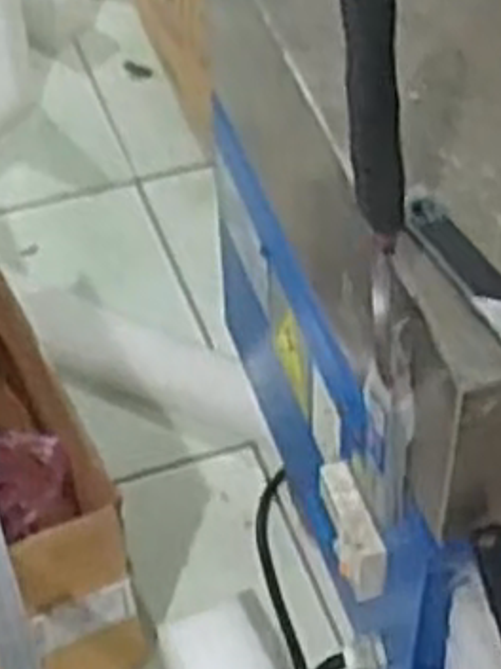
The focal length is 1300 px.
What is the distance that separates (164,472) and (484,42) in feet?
2.413

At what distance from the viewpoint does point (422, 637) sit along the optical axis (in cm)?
65.5

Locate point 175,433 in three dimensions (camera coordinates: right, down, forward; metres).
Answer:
(-0.076, 0.102, 1.338)

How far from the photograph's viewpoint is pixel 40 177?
1578 mm

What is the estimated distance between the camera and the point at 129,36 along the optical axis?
1723 mm

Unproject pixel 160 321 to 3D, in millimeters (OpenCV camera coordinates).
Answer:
(-96, -12, 1429)

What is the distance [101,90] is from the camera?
166.6cm

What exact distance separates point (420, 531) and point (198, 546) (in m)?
0.659

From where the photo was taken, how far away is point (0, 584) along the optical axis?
35.34 inches

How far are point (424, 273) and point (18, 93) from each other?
1.133m

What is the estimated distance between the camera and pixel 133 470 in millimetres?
1304

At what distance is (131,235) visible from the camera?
1514 mm

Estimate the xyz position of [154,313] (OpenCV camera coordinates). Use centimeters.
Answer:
(-10.3, -2.1, 143.6)

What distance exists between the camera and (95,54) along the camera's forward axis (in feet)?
5.591

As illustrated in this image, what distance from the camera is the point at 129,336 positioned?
141.4 cm
